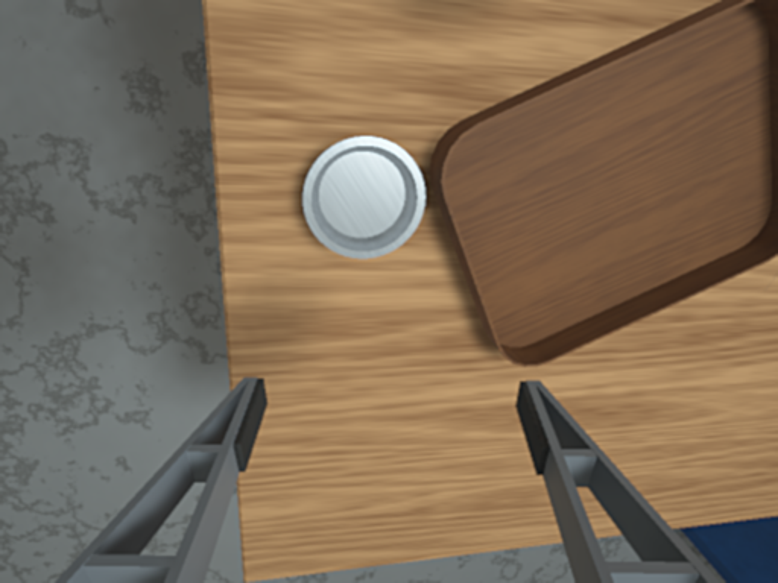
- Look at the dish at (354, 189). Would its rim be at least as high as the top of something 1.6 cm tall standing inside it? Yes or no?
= no
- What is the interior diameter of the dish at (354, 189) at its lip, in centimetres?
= 5.2
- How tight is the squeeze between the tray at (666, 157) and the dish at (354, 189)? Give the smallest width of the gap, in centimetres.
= 0.7
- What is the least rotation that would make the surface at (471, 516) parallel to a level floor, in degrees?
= 0
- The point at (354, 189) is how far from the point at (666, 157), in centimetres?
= 17.5
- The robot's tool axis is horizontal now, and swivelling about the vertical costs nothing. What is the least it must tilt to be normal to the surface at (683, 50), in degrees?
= 90
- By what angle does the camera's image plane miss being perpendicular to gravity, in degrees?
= 27
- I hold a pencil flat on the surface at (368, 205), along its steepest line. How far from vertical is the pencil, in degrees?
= 90
